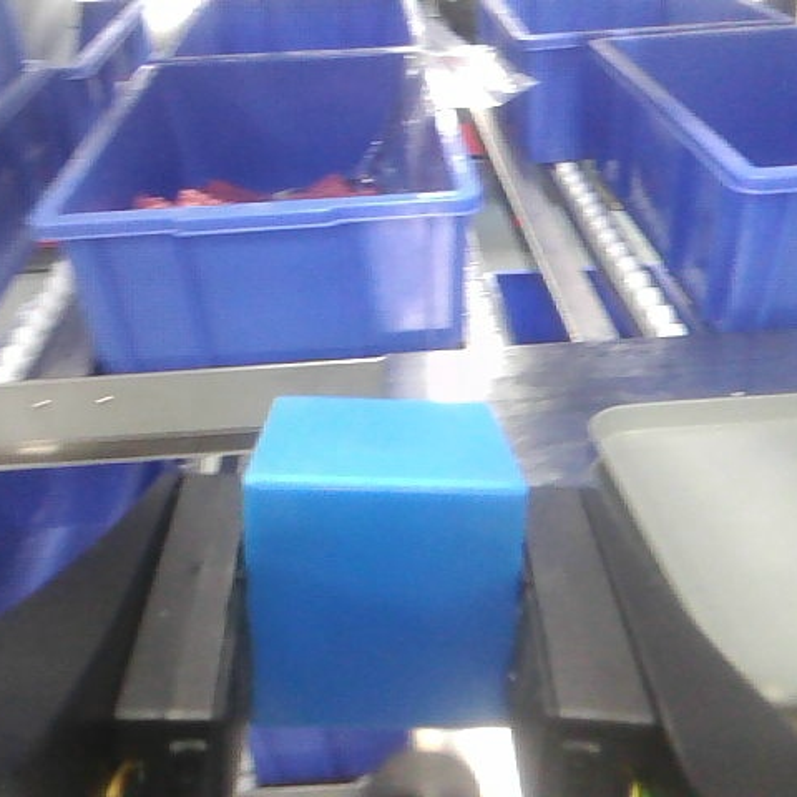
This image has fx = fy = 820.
For the blue block at x=386, y=505, the width is 3 centimetres.
Given the large blue plastic bin at x=301, y=278 and the blue block at x=386, y=505, the farther one from the lens is the large blue plastic bin.
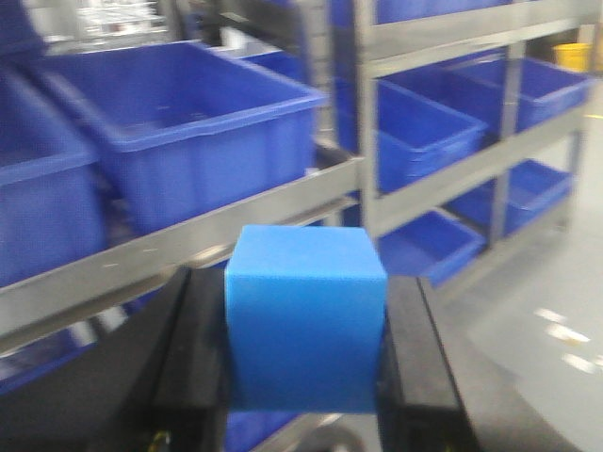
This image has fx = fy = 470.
Given the blue block at x=306, y=287 and the large blue plastic bin at x=195, y=131, the farther one from the lens is the large blue plastic bin.
